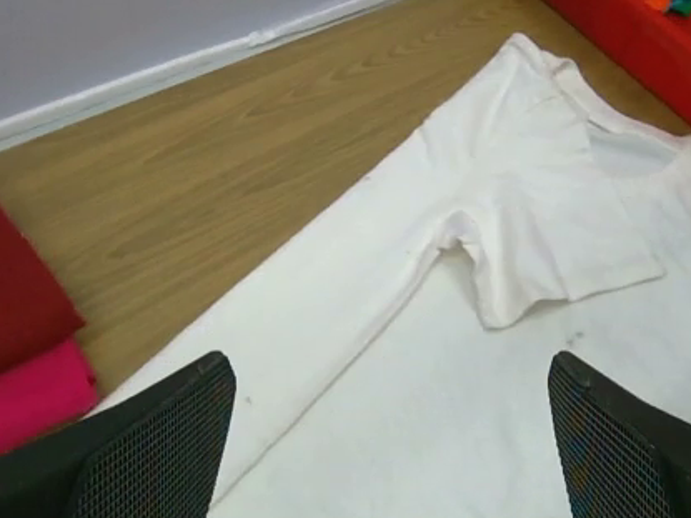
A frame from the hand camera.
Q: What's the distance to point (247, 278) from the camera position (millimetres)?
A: About 503 millimetres
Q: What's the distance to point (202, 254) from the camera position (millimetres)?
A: About 518 millimetres
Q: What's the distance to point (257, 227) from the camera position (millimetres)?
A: About 533 millimetres
